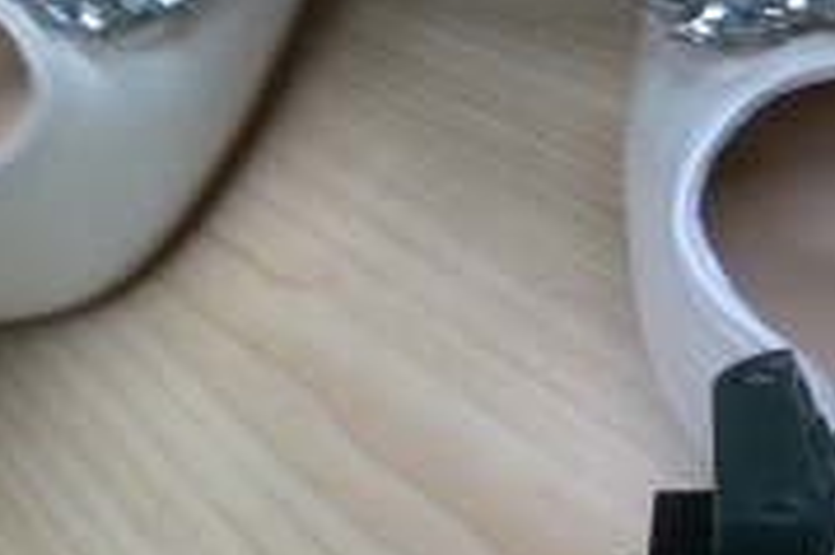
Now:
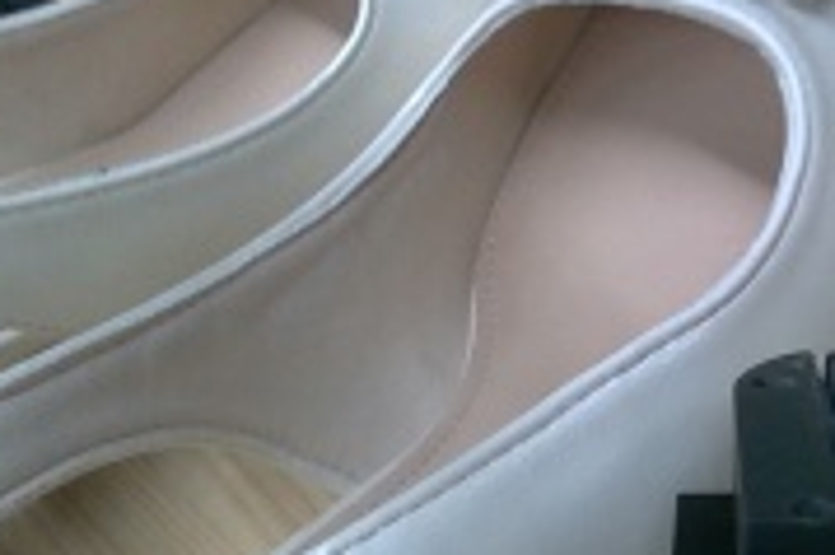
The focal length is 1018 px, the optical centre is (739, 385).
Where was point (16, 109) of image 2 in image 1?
out of view
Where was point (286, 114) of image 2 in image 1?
out of view
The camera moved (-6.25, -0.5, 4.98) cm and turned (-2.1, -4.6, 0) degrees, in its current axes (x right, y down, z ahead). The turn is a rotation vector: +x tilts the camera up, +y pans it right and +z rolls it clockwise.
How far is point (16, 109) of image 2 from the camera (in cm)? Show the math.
Same point in image 1: out of view, so can't triangulate
Depth by eye ≈ 18.0 cm
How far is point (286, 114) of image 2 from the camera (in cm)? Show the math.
Same point in image 1: out of view, so can't triangulate
Depth by eye ≈ 14.5 cm
